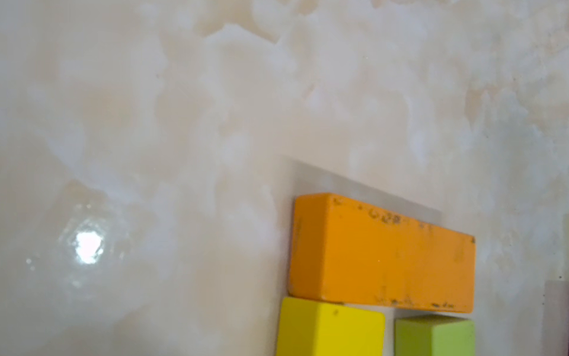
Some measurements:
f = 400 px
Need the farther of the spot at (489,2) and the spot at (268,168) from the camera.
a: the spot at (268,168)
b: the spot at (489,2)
b
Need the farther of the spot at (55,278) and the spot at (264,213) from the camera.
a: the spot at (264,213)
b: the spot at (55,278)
a
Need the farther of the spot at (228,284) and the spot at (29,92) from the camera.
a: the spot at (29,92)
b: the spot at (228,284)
b
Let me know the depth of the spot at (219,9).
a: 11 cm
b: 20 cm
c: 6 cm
a
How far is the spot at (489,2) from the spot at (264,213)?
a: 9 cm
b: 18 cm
b
